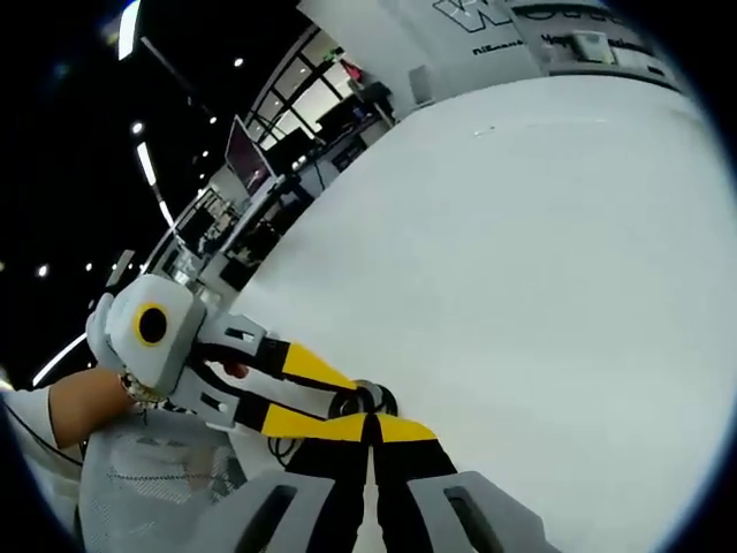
estimated depth of the surface at [501, 130] ... 0.286 m
the surface at [476, 112] depth ... 0.411 m
the surface at [185, 262] range from camera ... 3.757 m
the surface at [185, 262] ↔ the surface at [475, 295] distance ... 5.220 m
the surface at [472, 274] depth from viewpoint ... 0.167 m
